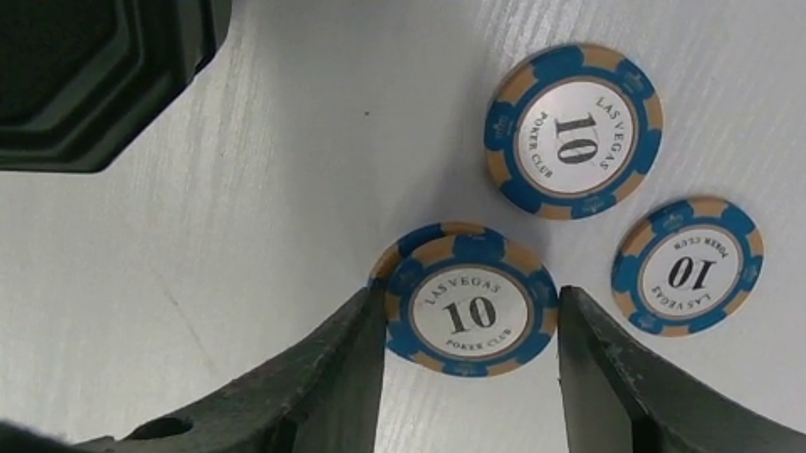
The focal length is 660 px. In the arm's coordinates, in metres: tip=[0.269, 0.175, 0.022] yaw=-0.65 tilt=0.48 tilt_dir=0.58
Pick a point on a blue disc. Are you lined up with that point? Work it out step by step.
Blue disc: at (469, 299)
Where the gripper would land: (473, 301)
Offset right in the image ≈ -0.001 m
Offset up in the image ≈ 0.001 m
Image right, in the arm's axes = (cos(yaw), sin(yaw)) = (cos(-0.65), sin(-0.65)) = (0.796, -0.605)
Image up, in the arm's axes = (-sin(yaw), cos(yaw)) = (0.605, 0.796)
Move = offset right × image right + offset up × image up = -0.001 × (0.796, -0.605) + 0.001 × (0.605, 0.796) = (0.000, 0.001) m
Goal = tip + move = (0.269, 0.175) + (0.000, 0.001) = (0.269, 0.176) m
Length of the move = √(0.000² + 0.001²) = 0.001 m
Lined up (within 0.02 m)? 0.001 < 0.02, so yes
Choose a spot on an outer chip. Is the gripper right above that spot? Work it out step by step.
Outer chip: at (575, 118)
Where the gripper would land: (473, 301)
Offset right in the image ≈ 0.024 m
Offset up in the image ≈ 0.040 m
Image right, in the arm's axes = (cos(yaw), sin(yaw)) = (cos(-0.65), sin(-0.65)) = (0.796, -0.605)
Image up, in the arm's axes = (-sin(yaw), cos(yaw)) = (0.605, 0.796)
Move = offset right × image right + offset up × image up = 0.024 × (0.796, -0.605) + 0.040 × (0.605, 0.796) = (0.043, 0.017) m
Goal = tip + move = (0.269, 0.175) + (0.043, 0.017) = (0.312, 0.192) m
Length of the move = √(0.043² + 0.017²) = 0.046 m
Lined up (within 0.02 m)? 0.046 ≥ 0.02, so no
